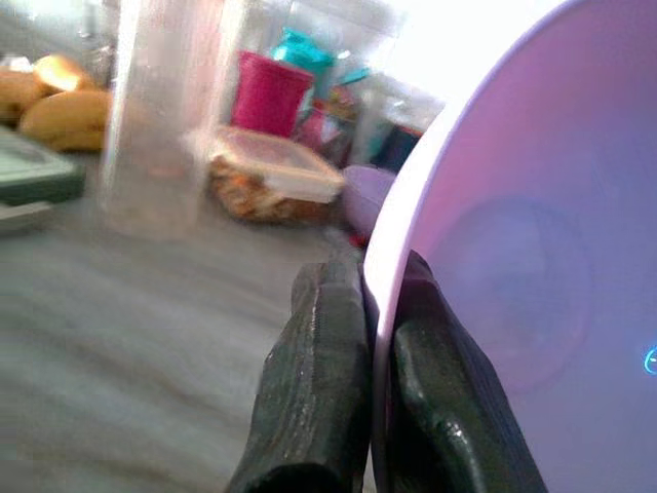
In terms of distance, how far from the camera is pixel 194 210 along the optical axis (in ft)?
1.159

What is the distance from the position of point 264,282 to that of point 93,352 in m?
0.148

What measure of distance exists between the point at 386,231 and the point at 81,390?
176mm

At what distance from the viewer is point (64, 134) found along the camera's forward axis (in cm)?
41.9

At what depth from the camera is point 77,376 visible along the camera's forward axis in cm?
18.9

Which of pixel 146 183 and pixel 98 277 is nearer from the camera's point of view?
pixel 98 277

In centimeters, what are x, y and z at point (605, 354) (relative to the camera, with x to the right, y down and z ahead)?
(9.6, 3.9, 13.9)

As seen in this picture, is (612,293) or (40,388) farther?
(40,388)

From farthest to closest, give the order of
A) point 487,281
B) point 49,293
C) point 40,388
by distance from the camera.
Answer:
point 49,293, point 40,388, point 487,281

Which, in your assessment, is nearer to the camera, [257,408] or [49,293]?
[257,408]

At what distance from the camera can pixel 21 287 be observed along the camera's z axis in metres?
0.229

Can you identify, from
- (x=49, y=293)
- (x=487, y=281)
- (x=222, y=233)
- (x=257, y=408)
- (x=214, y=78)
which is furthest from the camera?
(x=222, y=233)

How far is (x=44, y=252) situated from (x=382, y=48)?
21.33 inches

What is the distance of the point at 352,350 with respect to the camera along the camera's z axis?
60 millimetres

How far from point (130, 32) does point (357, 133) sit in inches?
15.36

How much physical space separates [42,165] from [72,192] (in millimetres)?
30

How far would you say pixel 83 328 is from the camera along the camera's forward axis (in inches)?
8.58

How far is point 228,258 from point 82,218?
0.116 metres

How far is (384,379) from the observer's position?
6.4cm

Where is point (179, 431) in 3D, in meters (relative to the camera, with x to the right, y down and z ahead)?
(-0.064, 0.085, 0.182)

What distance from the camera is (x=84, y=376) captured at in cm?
19.0

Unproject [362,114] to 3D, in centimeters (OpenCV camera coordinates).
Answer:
(5.7, -18.9, 62.2)

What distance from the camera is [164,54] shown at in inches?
11.28
